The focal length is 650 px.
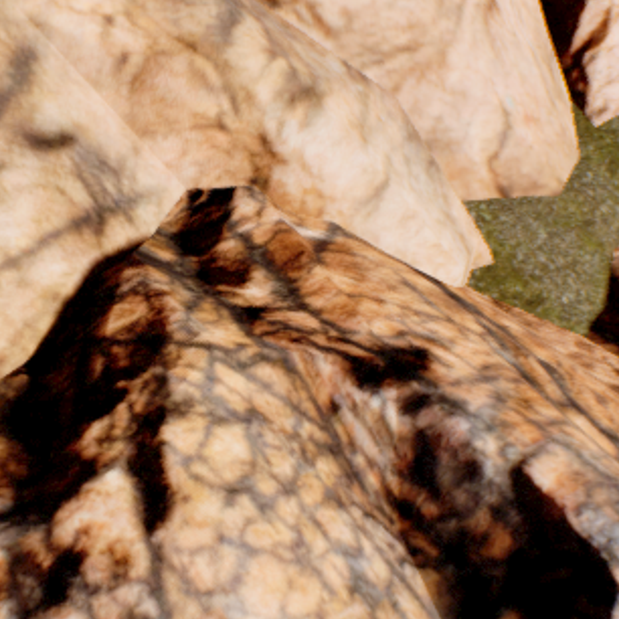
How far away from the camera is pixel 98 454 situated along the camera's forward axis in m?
3.22

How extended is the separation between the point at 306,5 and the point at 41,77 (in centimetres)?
392

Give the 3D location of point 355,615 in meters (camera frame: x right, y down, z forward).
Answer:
(0.20, 1.53, 3.28)

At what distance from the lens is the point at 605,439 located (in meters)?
5.12

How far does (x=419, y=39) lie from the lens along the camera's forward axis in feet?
27.1

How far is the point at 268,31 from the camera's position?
5956 millimetres

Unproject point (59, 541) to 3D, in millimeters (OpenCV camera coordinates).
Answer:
(-1166, 1078, 2822)

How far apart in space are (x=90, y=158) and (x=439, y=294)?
3.24m

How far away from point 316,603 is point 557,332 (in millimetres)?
5455

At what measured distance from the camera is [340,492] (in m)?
3.96

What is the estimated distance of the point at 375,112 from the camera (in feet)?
22.6

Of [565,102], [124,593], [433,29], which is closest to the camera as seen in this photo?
[124,593]

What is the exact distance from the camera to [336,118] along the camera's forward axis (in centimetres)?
607

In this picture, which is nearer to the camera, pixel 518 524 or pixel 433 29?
pixel 518 524

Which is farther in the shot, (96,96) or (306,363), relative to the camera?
(96,96)

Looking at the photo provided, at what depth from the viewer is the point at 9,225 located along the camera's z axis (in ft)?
14.3

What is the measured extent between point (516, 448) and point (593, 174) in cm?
629

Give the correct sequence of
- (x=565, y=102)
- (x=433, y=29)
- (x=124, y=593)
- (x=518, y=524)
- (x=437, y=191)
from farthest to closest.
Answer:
(x=565, y=102) → (x=433, y=29) → (x=437, y=191) → (x=518, y=524) → (x=124, y=593)

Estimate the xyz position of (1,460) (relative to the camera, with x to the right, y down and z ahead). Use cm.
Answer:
(-169, 83, 327)

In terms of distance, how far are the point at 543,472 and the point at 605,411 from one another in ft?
5.85

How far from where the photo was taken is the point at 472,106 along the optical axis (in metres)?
8.56

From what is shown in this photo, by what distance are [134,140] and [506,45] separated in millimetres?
5461

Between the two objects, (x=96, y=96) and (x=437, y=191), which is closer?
(x=96, y=96)
